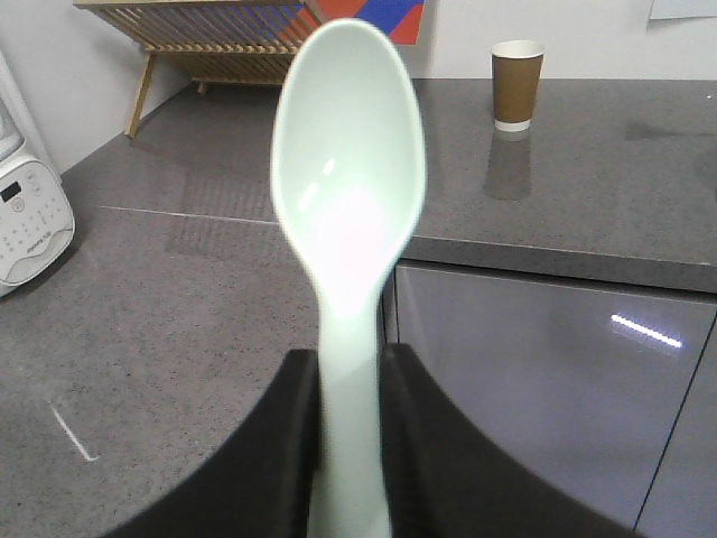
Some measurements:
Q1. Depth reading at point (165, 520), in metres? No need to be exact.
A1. 0.06 meters

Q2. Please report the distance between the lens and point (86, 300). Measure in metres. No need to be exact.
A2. 0.69 meters

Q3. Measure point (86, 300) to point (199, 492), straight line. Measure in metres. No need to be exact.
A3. 0.69 meters

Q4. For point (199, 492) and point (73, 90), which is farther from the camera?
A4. point (73, 90)

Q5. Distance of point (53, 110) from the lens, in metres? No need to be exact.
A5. 0.97 meters

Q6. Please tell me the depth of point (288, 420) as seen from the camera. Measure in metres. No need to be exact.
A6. 0.09 meters

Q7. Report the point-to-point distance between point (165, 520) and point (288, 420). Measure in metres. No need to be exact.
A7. 0.03 meters

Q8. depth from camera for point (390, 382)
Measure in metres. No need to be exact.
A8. 0.10 meters

